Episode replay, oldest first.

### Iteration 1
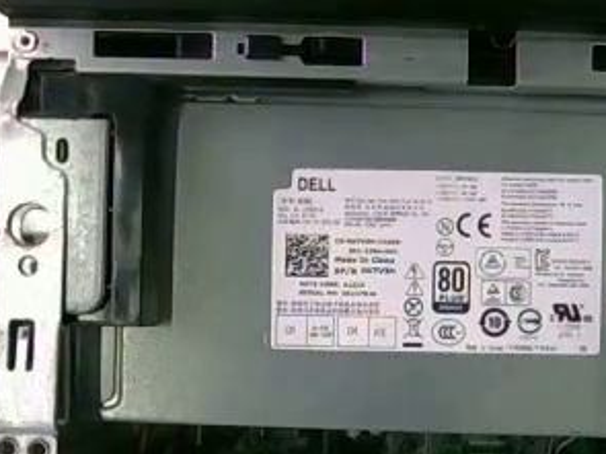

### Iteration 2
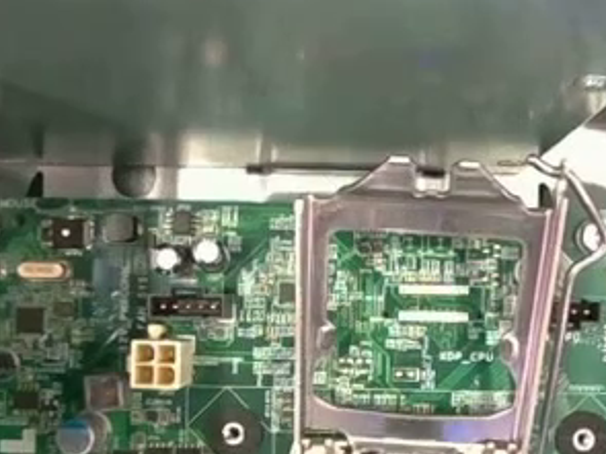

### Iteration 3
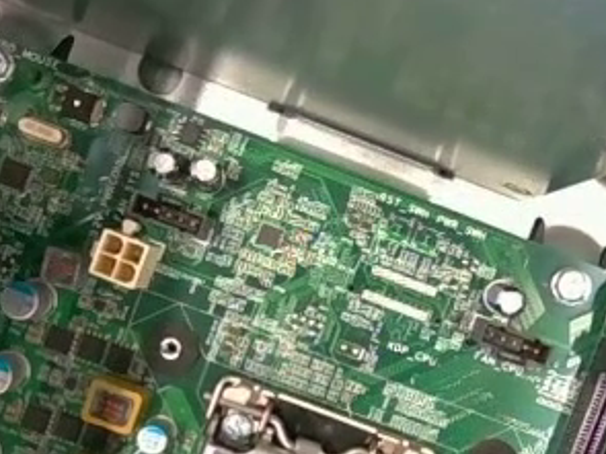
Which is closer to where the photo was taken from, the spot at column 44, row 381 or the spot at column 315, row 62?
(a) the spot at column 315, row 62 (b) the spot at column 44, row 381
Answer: (a) the spot at column 315, row 62
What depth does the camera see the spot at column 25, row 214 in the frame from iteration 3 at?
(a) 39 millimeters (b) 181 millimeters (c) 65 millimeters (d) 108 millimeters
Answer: (b) 181 millimeters
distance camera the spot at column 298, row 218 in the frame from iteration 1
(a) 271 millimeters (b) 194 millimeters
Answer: (b) 194 millimeters
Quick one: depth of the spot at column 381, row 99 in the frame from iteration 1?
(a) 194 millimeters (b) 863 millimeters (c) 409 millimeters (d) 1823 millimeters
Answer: (a) 194 millimeters
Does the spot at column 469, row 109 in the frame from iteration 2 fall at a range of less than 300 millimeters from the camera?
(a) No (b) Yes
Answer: (b) Yes
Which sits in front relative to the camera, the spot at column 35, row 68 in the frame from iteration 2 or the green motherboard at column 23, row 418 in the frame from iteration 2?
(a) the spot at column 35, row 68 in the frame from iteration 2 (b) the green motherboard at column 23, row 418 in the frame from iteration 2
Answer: (a) the spot at column 35, row 68 in the frame from iteration 2
